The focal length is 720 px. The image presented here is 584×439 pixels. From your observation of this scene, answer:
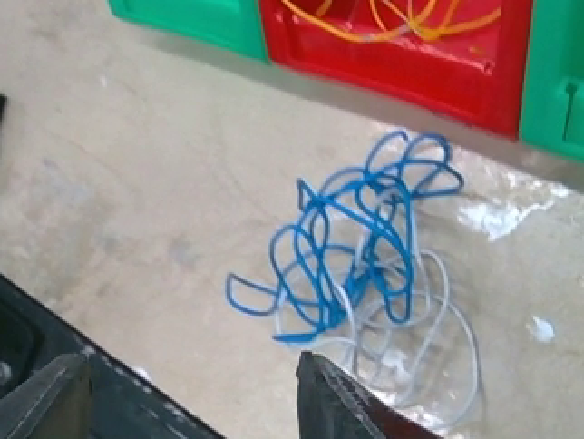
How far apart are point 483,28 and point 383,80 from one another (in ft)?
0.168

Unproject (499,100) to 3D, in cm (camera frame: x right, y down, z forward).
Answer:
(7.0, -4.0, 25.9)

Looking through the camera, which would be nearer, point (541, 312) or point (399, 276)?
point (541, 312)

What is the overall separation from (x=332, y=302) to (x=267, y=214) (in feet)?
0.190

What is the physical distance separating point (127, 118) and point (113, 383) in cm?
15.6

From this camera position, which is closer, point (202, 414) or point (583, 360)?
point (583, 360)

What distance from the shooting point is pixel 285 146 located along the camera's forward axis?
356mm

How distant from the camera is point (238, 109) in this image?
1.237ft

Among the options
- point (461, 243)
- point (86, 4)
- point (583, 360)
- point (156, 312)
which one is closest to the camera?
point (583, 360)

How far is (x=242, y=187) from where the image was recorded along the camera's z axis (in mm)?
364

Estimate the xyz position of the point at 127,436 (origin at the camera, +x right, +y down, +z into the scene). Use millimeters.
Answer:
(-87, 115, 363)

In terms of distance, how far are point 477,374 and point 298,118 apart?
148mm

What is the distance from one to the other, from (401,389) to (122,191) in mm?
203

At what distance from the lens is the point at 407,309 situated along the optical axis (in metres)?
0.301

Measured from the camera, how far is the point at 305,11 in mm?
318

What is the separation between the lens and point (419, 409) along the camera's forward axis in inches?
11.44

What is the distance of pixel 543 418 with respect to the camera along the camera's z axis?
0.266 metres

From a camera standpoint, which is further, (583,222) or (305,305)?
(305,305)

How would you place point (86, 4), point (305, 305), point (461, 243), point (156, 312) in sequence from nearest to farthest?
point (461, 243), point (305, 305), point (156, 312), point (86, 4)

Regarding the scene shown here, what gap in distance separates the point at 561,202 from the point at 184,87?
0.211 meters

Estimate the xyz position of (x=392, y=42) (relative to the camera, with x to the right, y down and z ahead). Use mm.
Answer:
(36, -65, 281)

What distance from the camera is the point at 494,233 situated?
292mm

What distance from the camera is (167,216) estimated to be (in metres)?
0.388
